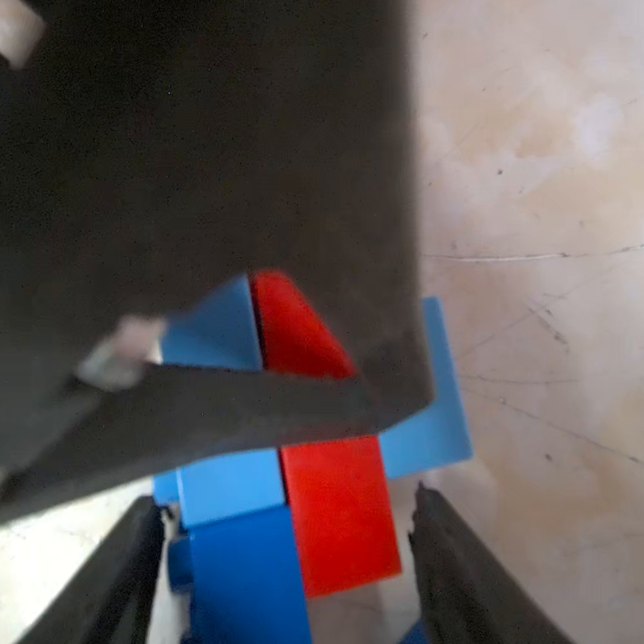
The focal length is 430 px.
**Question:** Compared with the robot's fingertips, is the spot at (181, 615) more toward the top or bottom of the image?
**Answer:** bottom

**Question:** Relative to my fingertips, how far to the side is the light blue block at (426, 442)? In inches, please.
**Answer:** right 1.1 in

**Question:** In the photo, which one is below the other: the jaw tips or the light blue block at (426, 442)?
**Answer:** the jaw tips

